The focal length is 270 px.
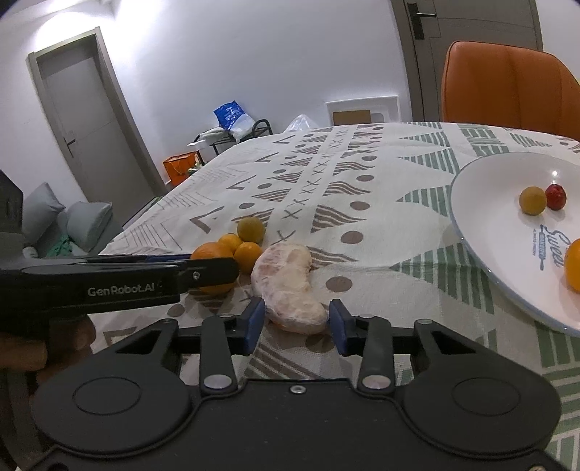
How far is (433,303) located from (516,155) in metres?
0.180

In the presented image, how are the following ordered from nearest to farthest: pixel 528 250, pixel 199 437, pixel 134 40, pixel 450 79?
1. pixel 199 437
2. pixel 528 250
3. pixel 450 79
4. pixel 134 40

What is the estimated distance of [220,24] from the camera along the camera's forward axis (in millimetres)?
1424

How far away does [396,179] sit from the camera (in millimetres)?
270

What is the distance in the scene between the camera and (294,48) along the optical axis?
1.415m

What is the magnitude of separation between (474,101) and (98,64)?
9.684 ft

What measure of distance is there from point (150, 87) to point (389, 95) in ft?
6.973

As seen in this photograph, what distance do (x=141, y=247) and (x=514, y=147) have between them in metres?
0.526

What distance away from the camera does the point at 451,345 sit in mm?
72

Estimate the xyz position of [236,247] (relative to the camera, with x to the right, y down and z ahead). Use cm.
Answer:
(-5.4, 0.7, 23.3)

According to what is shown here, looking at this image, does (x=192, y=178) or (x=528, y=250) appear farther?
(x=192, y=178)

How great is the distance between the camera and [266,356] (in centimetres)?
15.9

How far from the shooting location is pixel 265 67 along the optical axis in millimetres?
1574

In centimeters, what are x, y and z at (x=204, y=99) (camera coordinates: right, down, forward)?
(-76.4, -114.6, 192.1)

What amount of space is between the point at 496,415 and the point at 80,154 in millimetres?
2817

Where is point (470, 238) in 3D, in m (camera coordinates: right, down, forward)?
(0.106, -0.001, 0.143)

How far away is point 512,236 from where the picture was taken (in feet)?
0.542

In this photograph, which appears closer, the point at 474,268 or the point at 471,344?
the point at 471,344

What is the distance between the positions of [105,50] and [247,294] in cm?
289.4

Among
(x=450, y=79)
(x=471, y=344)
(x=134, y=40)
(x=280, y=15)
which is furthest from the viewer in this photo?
(x=134, y=40)

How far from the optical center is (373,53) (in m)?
1.264

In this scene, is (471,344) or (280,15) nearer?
(471,344)

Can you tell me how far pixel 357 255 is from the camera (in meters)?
0.205
